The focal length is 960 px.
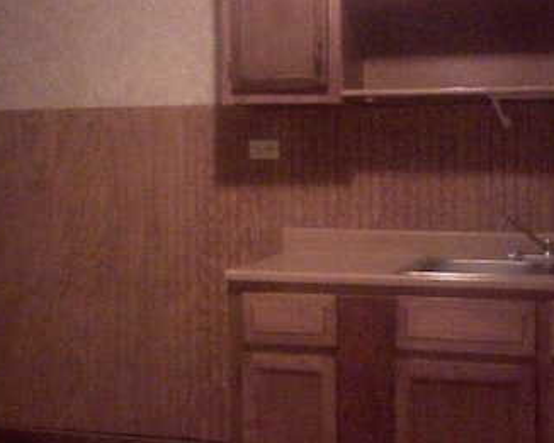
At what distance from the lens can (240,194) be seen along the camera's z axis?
343 cm

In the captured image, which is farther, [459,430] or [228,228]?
[228,228]

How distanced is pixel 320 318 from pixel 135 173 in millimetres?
1107

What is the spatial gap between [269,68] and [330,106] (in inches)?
11.1

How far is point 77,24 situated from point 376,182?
4.28 feet

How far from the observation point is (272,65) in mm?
3017

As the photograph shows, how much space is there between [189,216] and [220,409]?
2.33 ft

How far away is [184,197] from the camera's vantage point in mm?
3499

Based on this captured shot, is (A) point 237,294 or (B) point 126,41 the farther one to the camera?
(B) point 126,41

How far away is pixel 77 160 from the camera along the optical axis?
3.62 meters

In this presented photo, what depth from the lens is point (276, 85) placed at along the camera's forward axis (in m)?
3.03

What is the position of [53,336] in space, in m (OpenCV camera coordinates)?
(-0.86, 0.44, 3.67)

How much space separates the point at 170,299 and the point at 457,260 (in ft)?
3.54

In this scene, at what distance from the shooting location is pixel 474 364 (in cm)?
267

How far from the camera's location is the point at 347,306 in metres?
2.76

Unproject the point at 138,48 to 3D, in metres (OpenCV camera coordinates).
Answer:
(-0.52, -0.65, 3.54)

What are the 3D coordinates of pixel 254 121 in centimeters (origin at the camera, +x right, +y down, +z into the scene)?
(-8, -36, 339)

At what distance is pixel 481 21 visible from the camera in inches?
123

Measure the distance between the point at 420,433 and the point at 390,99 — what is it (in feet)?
3.46

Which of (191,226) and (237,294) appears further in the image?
(191,226)

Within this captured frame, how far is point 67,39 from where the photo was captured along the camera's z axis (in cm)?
362
